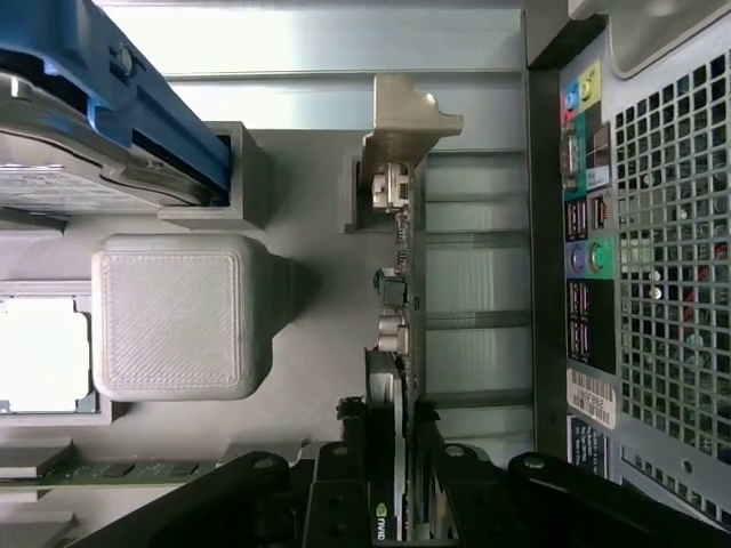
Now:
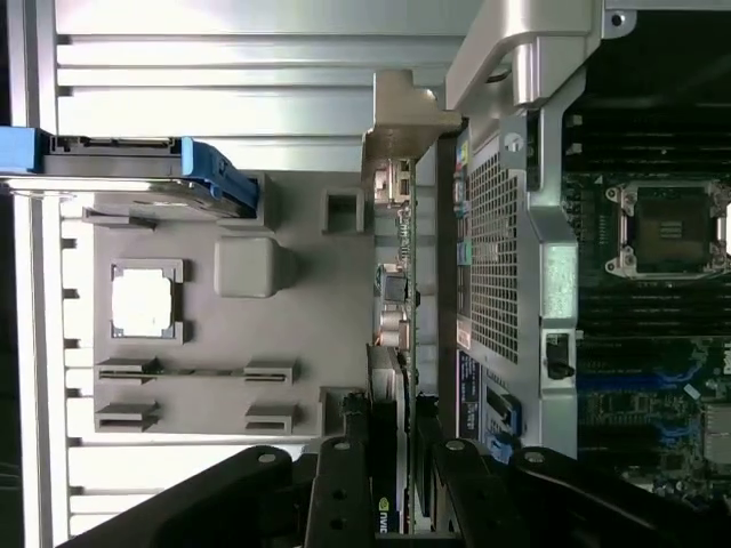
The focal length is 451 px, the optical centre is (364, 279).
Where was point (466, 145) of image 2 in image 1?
[596, 70]
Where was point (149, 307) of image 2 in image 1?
[52, 363]
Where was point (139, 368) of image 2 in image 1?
[34, 471]
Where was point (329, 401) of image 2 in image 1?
hidden
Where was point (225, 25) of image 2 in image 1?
out of view
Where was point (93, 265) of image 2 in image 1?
out of view
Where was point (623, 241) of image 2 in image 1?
out of view
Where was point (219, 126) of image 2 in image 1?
[170, 60]
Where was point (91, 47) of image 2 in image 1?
out of view
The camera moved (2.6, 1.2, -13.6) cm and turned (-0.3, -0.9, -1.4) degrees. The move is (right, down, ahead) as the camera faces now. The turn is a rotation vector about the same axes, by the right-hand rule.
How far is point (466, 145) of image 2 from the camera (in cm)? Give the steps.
Match in image 1: (596, 70)
Lens distortion: small
Corrected for the turn = (596, 70) rotated by (0.3, 0.9, 1.4) degrees = (611, 71)
Parallax in x = 611 - 466 = 145 px
Pixels from centre = 611 - 364 = 247 px
Depth = (focal length × move right - pixels from centre × move ahead) / parallax = (451 × 2.6 - 247 × (-13.6)) / 145 = (1172.6 - (-3359.2)) / 145 = 4531.8 / 145 = 31.3 cm
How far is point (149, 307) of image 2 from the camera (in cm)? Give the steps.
Match in image 1: (52, 363)
Lens distortion: small
Corrected for the turn = (52, 363) rotated by (0.3, 0.9, 1.4) degrees = (61, 352)
Parallax in x = 61 - 149 = -88 px
Pixels from centre = 61 - 364 = -303 px
Depth = (focal length × move right - pixels from centre × move ahead) / parallax = (451 × 2.6 - (-303) × (-13.6)) / (-88) = (1172.6 - 4120.8) / (-88) = -2948.2 / (-88) = 33.5 cm
